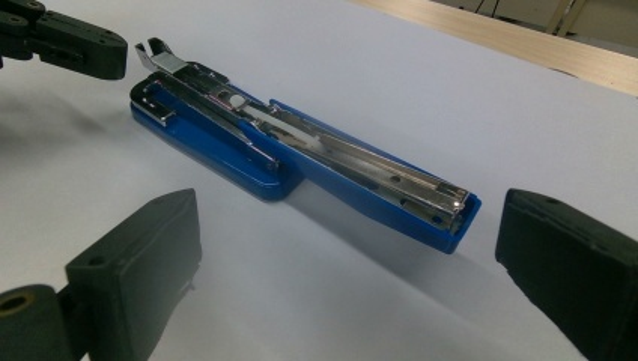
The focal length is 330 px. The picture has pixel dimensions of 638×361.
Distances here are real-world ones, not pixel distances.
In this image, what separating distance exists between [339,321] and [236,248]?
0.06 metres

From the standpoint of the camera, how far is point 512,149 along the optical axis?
0.19m

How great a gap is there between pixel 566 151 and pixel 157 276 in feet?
0.71

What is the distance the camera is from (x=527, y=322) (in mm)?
130

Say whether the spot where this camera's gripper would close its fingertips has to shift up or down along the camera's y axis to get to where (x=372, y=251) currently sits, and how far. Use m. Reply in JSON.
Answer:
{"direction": "down", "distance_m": 0.027}

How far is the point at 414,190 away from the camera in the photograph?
127 millimetres

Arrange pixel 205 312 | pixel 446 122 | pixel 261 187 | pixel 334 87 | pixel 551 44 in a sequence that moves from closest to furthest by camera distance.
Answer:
pixel 205 312, pixel 261 187, pixel 446 122, pixel 334 87, pixel 551 44

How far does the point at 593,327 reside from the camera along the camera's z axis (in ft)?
0.22

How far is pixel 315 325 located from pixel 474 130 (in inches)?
5.87

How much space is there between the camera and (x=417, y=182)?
0.423 ft

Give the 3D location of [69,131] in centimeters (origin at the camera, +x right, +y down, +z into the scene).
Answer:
(-16.2, -3.1, 21.1)

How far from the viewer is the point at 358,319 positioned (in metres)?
0.13

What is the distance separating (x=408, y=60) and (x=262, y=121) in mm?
145

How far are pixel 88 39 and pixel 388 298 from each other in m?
0.20

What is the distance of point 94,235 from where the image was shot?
16.1cm

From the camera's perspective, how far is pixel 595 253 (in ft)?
0.21

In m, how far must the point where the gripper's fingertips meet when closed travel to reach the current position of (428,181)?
0.04

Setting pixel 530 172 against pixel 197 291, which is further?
pixel 530 172

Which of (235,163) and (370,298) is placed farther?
(235,163)

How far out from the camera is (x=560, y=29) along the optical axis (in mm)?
1104

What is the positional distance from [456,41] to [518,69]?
0.06 m

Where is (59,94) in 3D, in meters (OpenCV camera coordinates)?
(-0.190, -0.063, 0.238)

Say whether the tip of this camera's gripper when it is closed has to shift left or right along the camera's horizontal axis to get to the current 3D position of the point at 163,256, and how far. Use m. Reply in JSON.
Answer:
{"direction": "left", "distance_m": 0.040}

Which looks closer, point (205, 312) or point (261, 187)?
point (205, 312)

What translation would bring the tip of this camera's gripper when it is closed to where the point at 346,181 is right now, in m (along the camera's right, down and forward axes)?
(0.003, -0.006, 0.024)

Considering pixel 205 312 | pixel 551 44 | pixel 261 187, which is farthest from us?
pixel 551 44

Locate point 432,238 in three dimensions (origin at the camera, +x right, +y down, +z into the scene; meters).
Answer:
(0.042, 0.022, 0.121)
